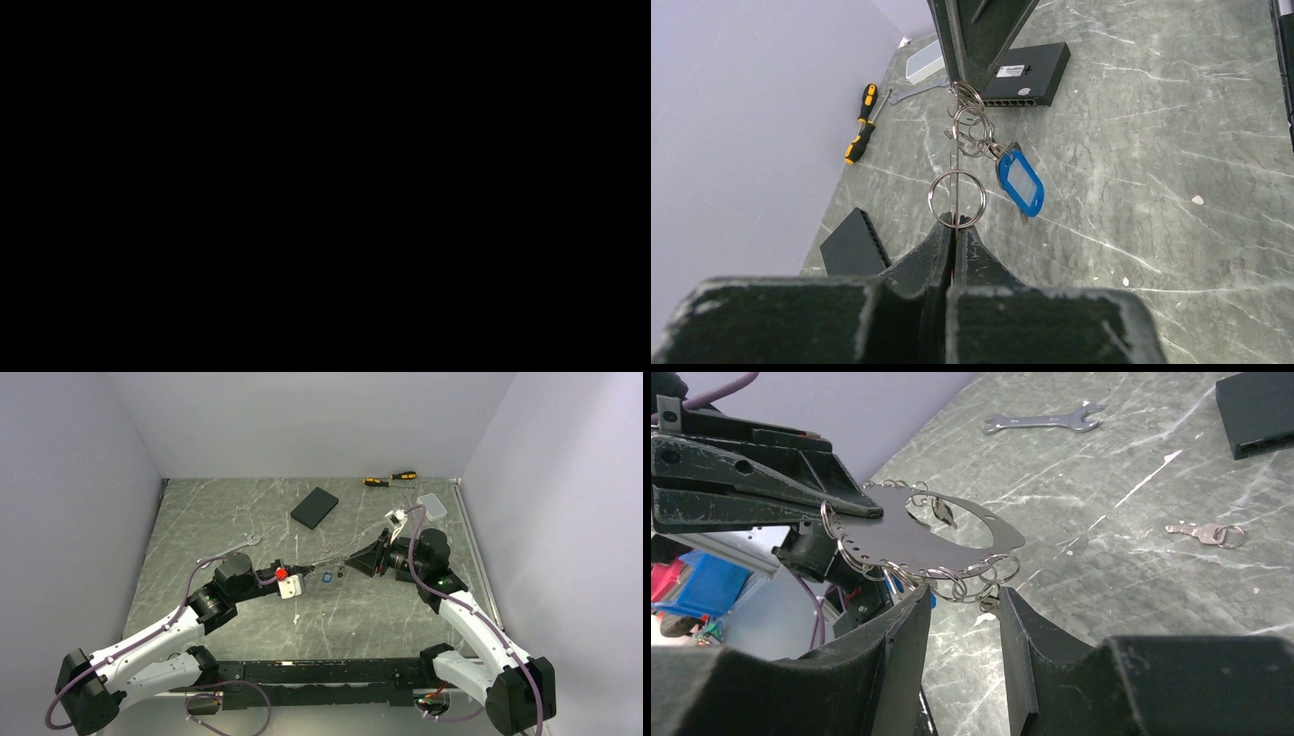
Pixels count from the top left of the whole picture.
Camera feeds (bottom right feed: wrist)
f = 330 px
How far off is the loose silver key near x=1208, y=532 from whoever took this picture?
Options: 33 cm | 8 cm | 68 cm | 16 cm
-> 33 cm
What's the lateral misalignment of the loose silver key near x=1208, y=532 relative to the jaws?
Options: 23 cm left | 23 cm right
-> 23 cm right
